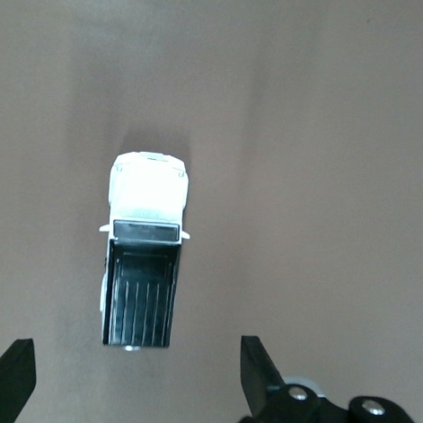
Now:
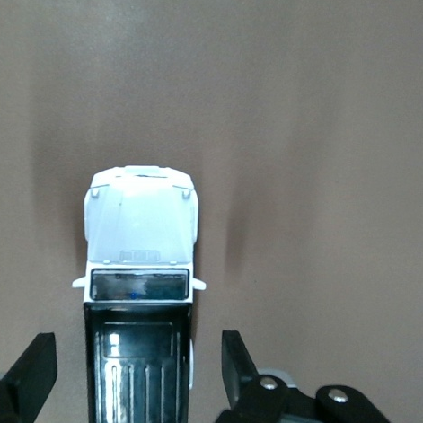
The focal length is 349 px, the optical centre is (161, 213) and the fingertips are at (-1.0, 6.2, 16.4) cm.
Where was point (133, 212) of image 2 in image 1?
[144, 183]
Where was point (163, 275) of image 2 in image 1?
[161, 227]
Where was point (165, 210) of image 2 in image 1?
[166, 184]
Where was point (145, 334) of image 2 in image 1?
[148, 262]
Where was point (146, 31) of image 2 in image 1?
[160, 59]
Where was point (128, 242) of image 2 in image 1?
[140, 203]
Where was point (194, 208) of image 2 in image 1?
[185, 185]
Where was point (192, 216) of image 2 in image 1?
[184, 190]
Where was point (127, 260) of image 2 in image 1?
[138, 216]
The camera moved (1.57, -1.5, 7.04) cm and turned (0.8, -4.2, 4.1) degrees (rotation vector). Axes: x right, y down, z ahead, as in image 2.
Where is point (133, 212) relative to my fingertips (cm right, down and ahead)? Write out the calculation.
Match in image 1: (144, 183)
Lens distortion: small
Without the rotation = (144, 183) rotated by (-0.8, 4.2, -4.1) degrees = (168, 188)
Shift in x = 168 - 133 = 35 px
Pixels from centre = 168 - 161 = 7 px
Depth = (focal length * move right - pixels from centre * move ahead) / shift = (349 * 1.57 - 7 * 7.04) / 35 = (547.93 - 49.28) / 35 = 498.65 / 35 = 14.2 cm
Right of the camera = (x - centre x) * depth / focal length = (133 - 161) * 14.2 / 349 = -1.1 cm
Down from the camera = (y - centre y) * depth / focal length = (212 - 213) * 14.2 / 349 = 0.0 cm
From the fingertips = (right, down, depth) - fingertips = (-1.1, 0.0, 14.2) - (-1.0, 6.2, 16.4) = (-0.1, -6.2, -2.2) cm
Is that point where the fingertips would close? no
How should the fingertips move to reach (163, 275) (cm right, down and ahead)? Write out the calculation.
Match in image 1: (161, 227)
Lens distortion: small
Without the rotation = (161, 227) rotated by (-0.8, 4.2, -4.1) degrees = (188, 231)
Shift in y = 231 - 275 = -44 px
Pixels from centre = 231 - 213 = 18 px
Depth = (focal length * move down - pixels from centre * move ahead) / shift = (349 * (-1.5) - 18 * 7.04) / (-44) = (-523.5 - 126.72) / (-44) = -650.22 / (-44) = 14.8 cm
Right of the camera = (x - centre x) * depth / focal length = (163 - 161) * 14.8 / 349 = 0.1 cm
Down from the camera = (y - centre y) * depth / focal length = (275 - 213) * 14.8 / 349 = 2.6 cm
From the fingertips = (right, down, depth) - fingertips = (0.1, 2.6, 14.8) - (-1.0, 6.2, 16.4) = (1.1, -3.6, -1.6) cm
Is that point where the fingertips would close? no
